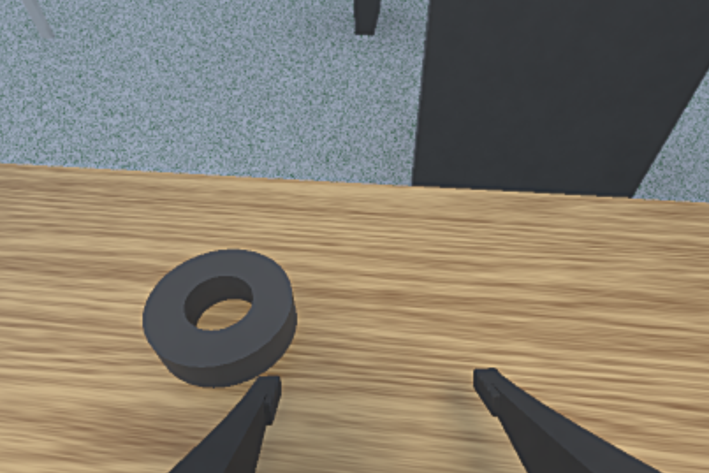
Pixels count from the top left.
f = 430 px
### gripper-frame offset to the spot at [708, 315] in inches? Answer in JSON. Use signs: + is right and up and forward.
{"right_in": 6.6, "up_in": 0.1, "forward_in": 2.5}

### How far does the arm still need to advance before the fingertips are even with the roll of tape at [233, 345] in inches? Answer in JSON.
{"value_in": 1.5}

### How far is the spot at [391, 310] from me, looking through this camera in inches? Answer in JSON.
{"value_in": 8.7}

